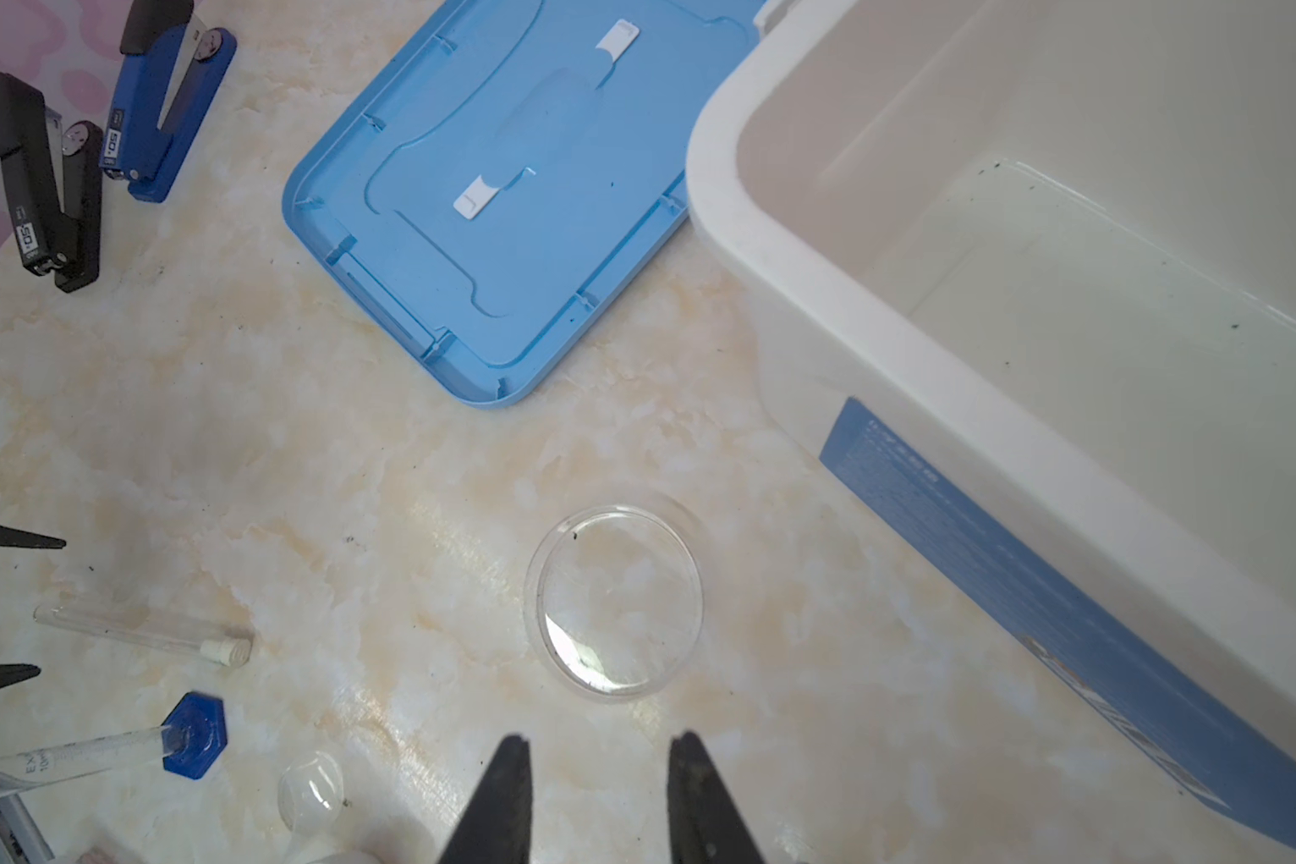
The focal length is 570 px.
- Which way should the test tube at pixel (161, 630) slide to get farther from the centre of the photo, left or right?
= left
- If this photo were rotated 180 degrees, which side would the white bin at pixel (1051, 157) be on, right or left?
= left
